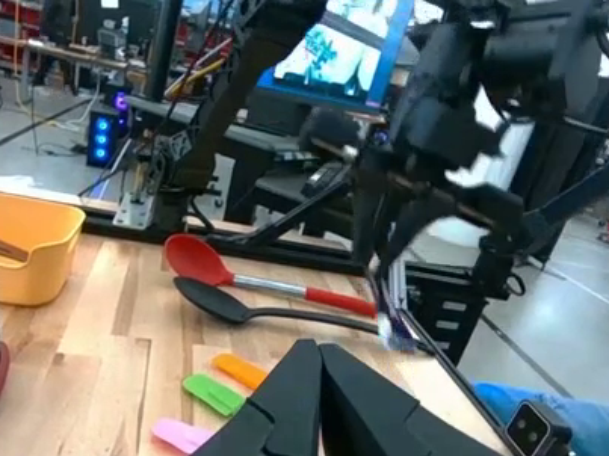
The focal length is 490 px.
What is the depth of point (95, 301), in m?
0.455
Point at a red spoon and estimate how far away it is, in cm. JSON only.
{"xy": [194, 258], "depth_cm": 53.8}
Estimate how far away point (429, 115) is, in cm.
34.5
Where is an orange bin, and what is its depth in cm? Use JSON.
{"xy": [35, 225], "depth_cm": 49.0}
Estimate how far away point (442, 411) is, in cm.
44.6
